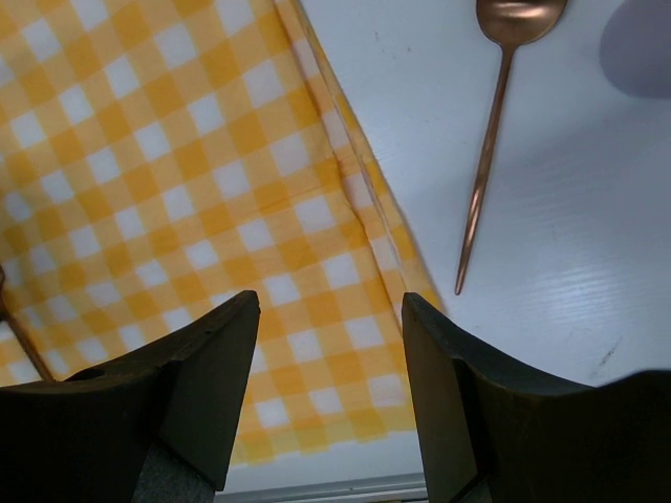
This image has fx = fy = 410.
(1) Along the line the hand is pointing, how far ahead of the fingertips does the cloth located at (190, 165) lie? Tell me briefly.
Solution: Roughly 16.7 cm ahead of the tips.
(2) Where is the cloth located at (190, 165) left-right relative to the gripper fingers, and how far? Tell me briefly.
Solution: For the cloth located at (190, 165): 11.3 cm to the left.
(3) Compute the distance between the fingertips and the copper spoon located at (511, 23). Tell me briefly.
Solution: Approximately 20.1 cm.
